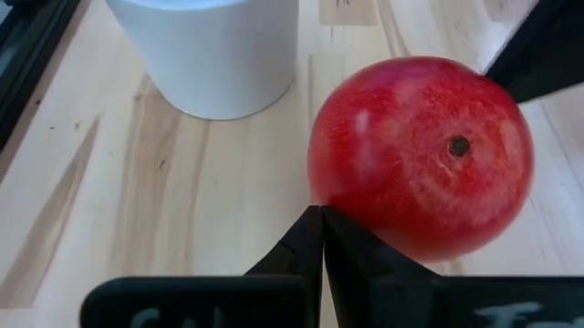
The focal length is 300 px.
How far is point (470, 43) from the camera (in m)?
0.22
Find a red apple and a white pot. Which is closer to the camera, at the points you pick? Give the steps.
Red apple: at (421, 150), depth: about 8.6 cm
White pot: at (215, 45), depth: about 13.0 cm
Compare the depths: 8.6 < 13.0
Answer: red apple
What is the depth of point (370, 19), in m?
0.23
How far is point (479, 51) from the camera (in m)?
0.21
